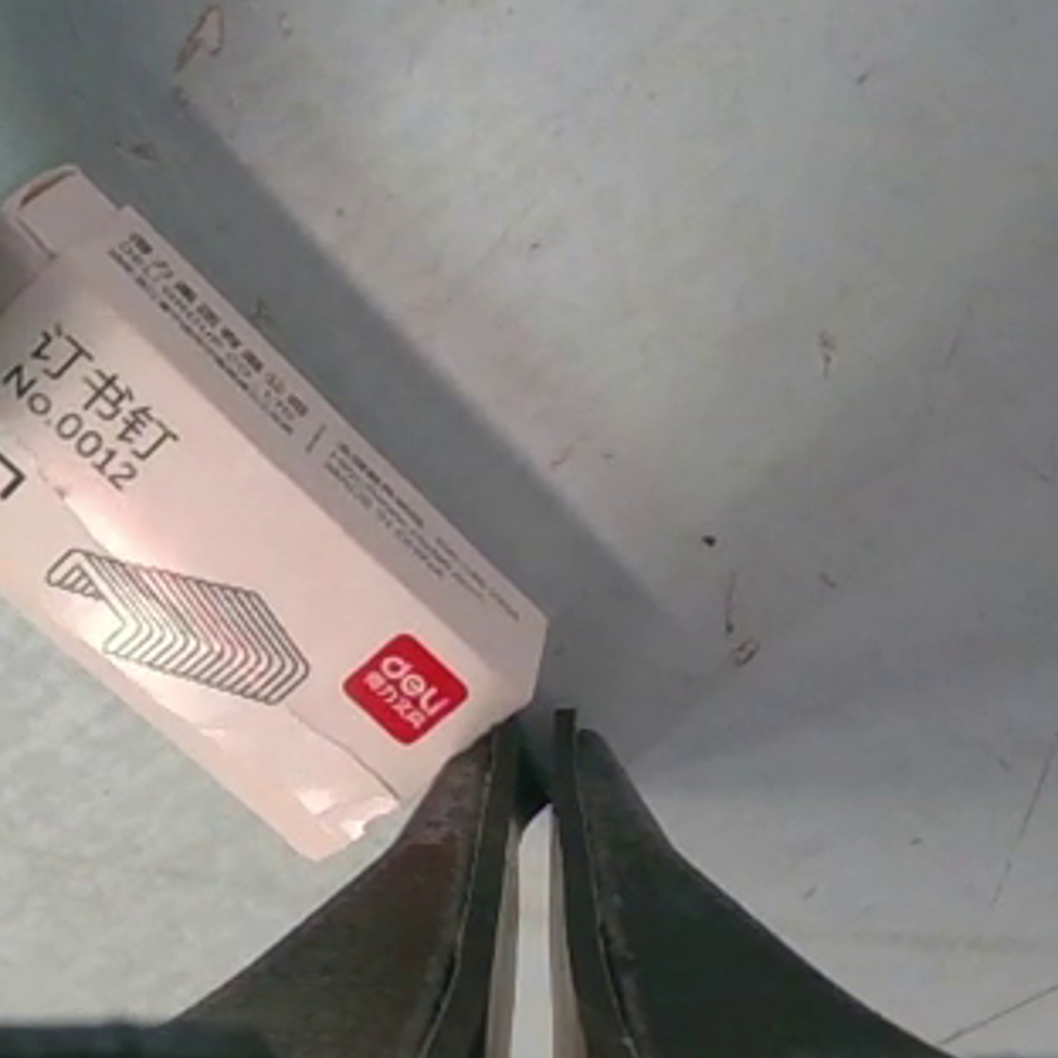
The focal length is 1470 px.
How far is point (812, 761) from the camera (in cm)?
14.9
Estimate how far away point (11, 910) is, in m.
0.168
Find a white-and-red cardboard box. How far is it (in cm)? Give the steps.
Position in the image: (167, 500)
Opposite edges: (71, 655), (318, 398)
Size in pixels = sqrt((318 - 71)**2 + (655 - 398)**2) = 356 px
True size ~ 3.2 cm
Distance from the camera = focal length * true size / size in pixels = 1470 * 3.2 / 356 = 13.2 cm
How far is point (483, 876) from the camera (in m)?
0.102
